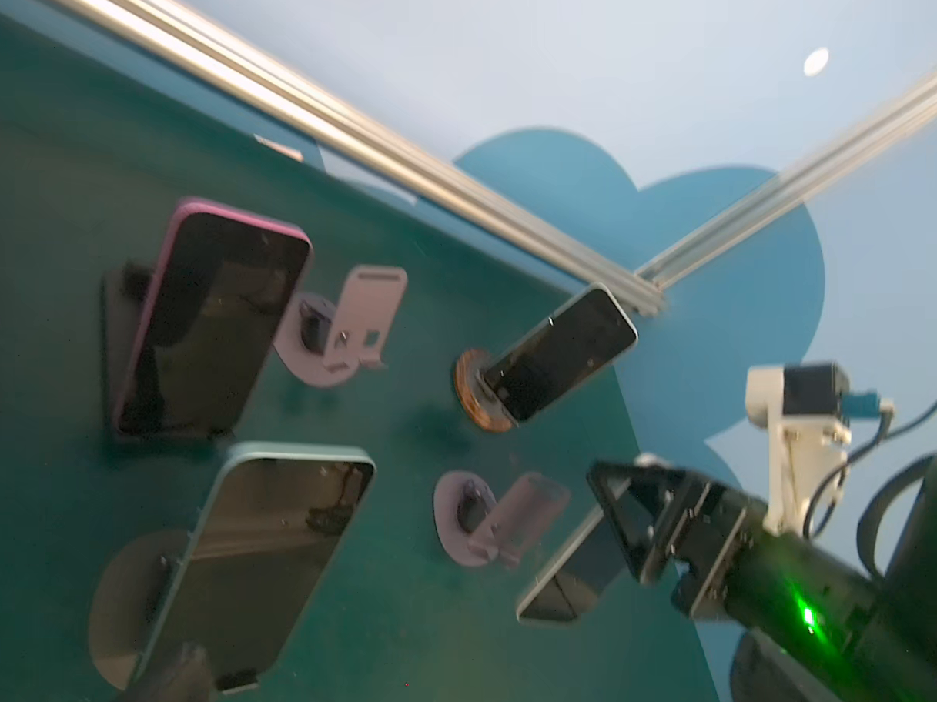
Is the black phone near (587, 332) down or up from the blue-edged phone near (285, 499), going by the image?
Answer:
up
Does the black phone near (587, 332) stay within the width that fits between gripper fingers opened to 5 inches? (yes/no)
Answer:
yes
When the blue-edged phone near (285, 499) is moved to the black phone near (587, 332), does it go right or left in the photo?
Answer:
right
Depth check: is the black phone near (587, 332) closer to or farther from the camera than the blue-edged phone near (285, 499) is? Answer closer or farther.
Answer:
farther
